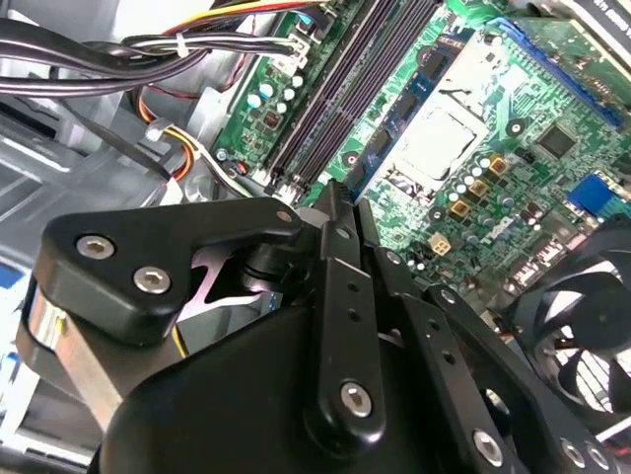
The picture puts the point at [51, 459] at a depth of 171mm.
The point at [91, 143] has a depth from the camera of 259mm.
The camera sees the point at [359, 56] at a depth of 222mm.
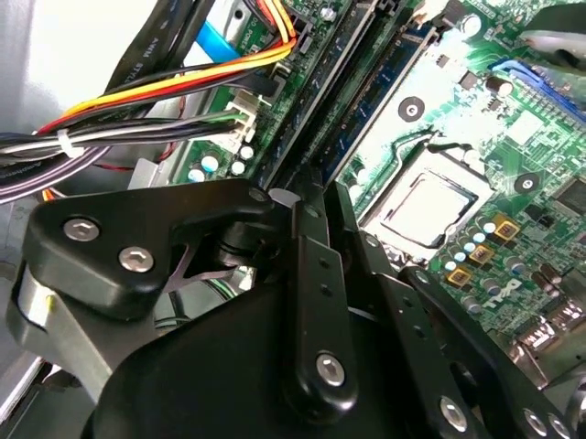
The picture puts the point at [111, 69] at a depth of 169mm.
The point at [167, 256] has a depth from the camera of 76mm.
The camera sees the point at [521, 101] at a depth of 161mm.
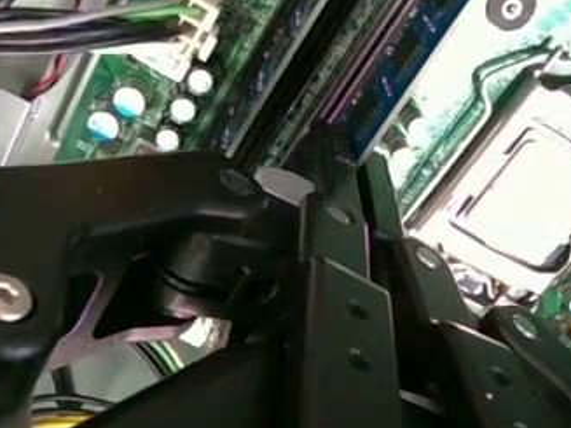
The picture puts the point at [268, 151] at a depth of 179mm.
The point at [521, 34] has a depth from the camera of 168mm.
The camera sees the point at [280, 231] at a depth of 118mm.
